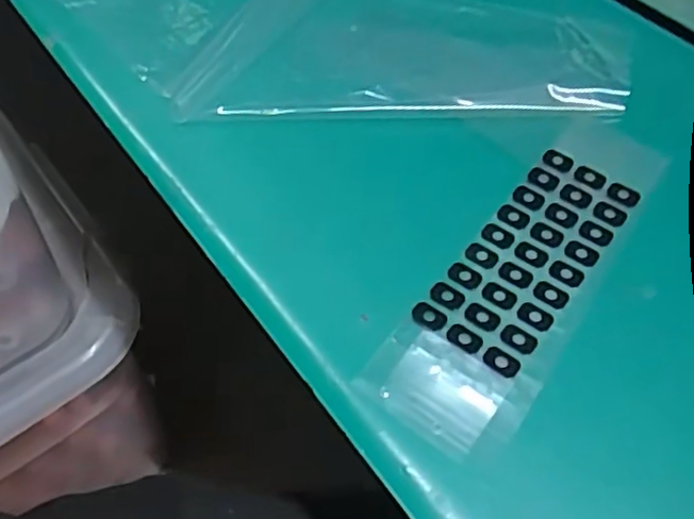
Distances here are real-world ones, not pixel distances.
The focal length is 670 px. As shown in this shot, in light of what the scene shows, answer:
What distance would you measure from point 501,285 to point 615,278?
39 mm

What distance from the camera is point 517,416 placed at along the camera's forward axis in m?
0.196

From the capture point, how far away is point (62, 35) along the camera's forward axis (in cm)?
32.1

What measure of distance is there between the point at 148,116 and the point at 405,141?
4.23 inches

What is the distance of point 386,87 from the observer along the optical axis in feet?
0.945

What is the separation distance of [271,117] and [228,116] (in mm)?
18

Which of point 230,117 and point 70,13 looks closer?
point 230,117

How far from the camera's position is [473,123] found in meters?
0.274

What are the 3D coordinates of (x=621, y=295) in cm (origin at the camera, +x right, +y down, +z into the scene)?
(9.1, 1.2, 22.2)

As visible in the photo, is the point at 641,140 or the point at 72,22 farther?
the point at 72,22

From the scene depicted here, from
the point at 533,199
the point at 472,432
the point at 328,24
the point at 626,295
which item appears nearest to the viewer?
the point at 472,432

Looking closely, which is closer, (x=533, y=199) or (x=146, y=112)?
(x=533, y=199)

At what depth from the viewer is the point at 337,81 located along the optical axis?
0.952ft

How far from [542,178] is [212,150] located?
0.134 metres

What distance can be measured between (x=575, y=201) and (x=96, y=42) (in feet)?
0.760

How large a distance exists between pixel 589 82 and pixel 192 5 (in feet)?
0.621

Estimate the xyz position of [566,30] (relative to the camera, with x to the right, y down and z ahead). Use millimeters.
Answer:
(100, -105, 306)

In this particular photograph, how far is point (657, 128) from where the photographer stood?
273 millimetres

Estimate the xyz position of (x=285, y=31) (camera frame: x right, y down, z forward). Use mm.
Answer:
(-29, -107, 315)

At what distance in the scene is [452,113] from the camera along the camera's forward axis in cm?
27.3

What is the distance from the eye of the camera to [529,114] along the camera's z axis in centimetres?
27.0

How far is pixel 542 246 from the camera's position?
0.235 m

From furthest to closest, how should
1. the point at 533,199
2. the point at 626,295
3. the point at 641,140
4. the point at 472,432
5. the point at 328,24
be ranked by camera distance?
the point at 328,24 > the point at 641,140 > the point at 533,199 > the point at 626,295 > the point at 472,432
